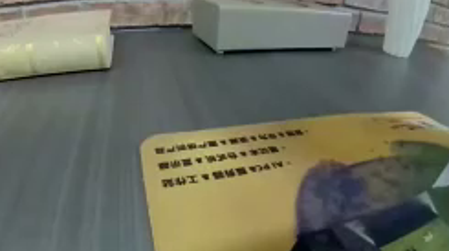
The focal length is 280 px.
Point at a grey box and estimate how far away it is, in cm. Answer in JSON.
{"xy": [226, 22], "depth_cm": 35.4}
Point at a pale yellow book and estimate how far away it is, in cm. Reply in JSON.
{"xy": [63, 43], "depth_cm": 27.8}
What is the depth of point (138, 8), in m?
0.472
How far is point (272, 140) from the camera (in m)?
0.204
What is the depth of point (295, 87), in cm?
29.7
